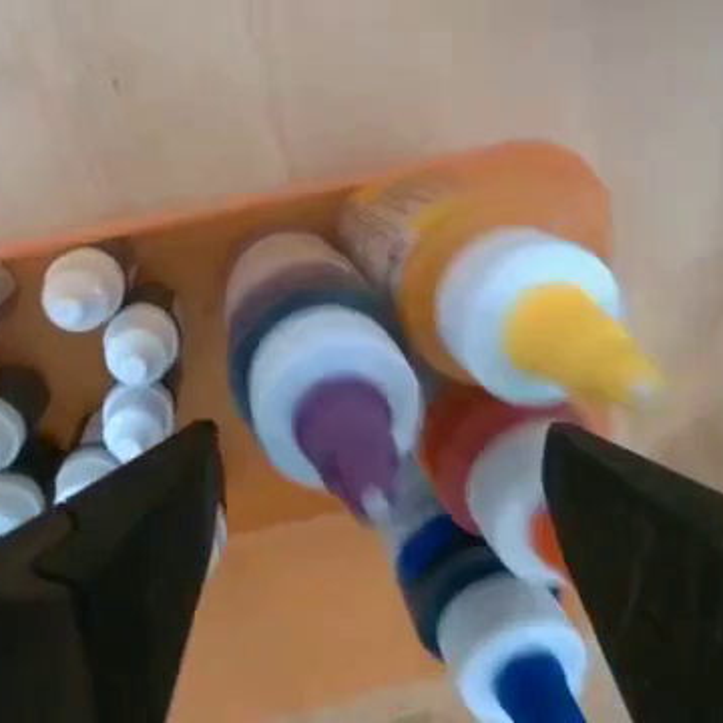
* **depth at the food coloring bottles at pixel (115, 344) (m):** 0.150
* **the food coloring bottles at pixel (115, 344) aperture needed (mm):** 18
